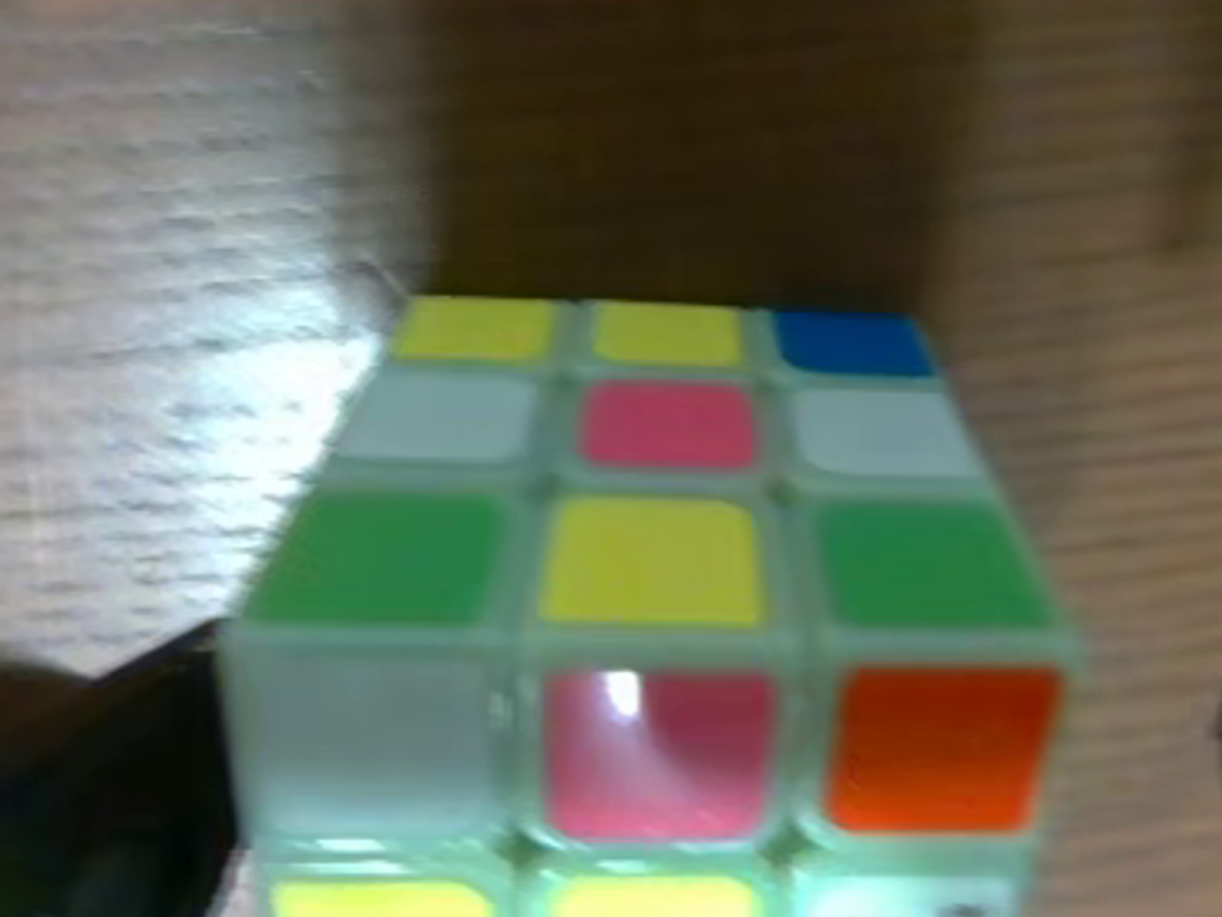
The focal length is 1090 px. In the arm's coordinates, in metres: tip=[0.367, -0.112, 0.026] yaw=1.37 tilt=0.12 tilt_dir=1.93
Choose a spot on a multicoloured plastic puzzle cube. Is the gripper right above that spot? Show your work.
Multicoloured plastic puzzle cube: at (652, 649)
Where the gripper would land: (739, 721)
Gap right in the picture ≈ -0.008 m
Gap up in the picture ≈ 0.023 m
Picture right, in the arm's axes = (cos(yaw), sin(yaw)) = (cos(1.37), sin(1.37)) = (0.199, 0.980)
Picture up, in the arm's axes = (-sin(yaw), cos(yaw)) = (-0.980, 0.199)
Move = gap right · picture right + gap up · picture up = -0.008 · (0.199, 0.980) + 0.023 · (-0.980, 0.199) = (-0.024, -0.003) m
Goal = tip + move = (0.367, -0.112) + (-0.024, -0.003) = (0.343, -0.115) m
Distance to move = √((-0.024)² + (-0.003)²) = 0.024 m
Lined up (within 0.02 m)? 0.024 ≥ 0.02, so no
